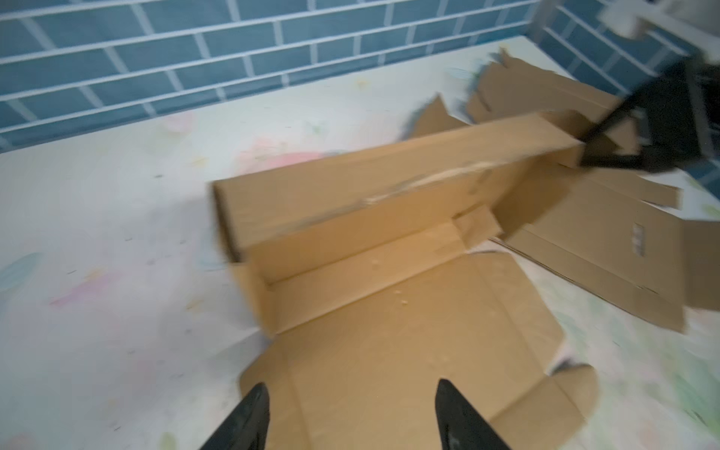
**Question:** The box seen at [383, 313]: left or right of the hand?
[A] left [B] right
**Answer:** [B]

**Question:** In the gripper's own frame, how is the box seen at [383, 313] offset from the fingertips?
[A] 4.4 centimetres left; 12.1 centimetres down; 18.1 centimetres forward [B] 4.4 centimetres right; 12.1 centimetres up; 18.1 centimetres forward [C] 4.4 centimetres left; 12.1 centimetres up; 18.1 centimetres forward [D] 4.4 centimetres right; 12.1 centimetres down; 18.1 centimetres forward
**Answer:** [D]

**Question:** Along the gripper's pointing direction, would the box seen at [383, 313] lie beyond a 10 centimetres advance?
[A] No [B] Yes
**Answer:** [B]

